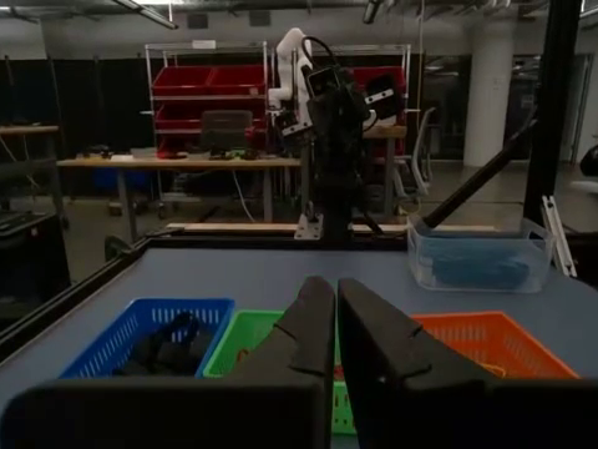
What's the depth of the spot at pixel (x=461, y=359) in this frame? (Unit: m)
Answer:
0.06 m.
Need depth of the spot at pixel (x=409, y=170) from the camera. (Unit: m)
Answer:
3.32 m.
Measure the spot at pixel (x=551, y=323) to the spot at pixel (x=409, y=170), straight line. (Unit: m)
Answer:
2.96 m.
